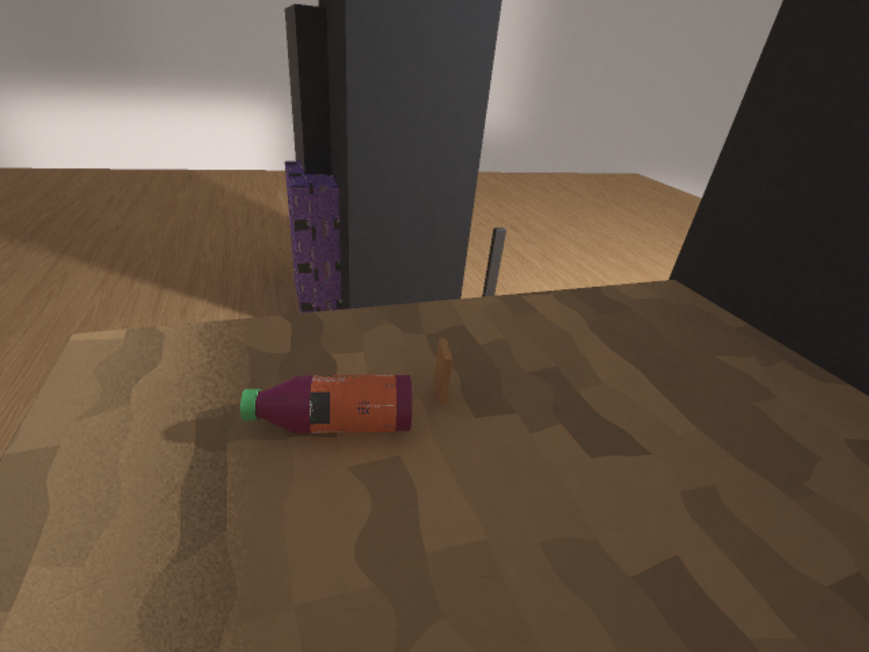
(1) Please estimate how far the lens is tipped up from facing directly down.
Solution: 58 degrees
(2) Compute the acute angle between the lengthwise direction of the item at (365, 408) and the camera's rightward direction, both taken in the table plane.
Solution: 7 degrees
